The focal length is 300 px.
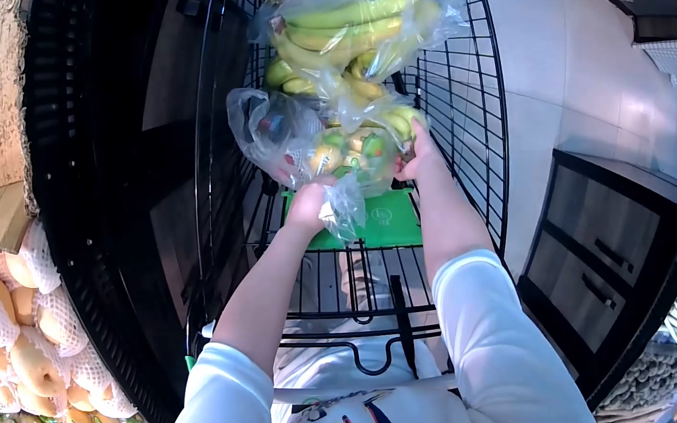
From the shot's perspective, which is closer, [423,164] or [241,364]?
[241,364]

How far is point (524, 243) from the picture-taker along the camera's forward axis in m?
1.452

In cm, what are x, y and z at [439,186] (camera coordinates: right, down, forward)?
(16.1, -4.0, 45.4)

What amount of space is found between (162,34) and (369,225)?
1.669 feet

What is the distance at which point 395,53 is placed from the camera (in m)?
0.519

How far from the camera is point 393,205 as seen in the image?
1.977 feet

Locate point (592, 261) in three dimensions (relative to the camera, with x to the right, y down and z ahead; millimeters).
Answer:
(1144, 227, 955)

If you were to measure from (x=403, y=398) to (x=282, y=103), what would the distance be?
0.565 m

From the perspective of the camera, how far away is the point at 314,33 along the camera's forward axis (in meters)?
0.467

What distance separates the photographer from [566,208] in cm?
119.1

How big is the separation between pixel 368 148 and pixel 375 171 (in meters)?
0.053

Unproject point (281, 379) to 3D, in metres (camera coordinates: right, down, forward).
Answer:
(-0.124, 0.372, 0.573)

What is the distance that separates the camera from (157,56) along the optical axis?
37.9cm

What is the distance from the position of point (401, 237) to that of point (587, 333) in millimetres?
1204

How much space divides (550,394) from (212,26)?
2.677 feet

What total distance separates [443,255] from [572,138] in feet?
5.309

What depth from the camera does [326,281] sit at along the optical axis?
0.884 meters

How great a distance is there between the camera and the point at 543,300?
1.298 metres

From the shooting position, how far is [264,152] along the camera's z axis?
1.627ft
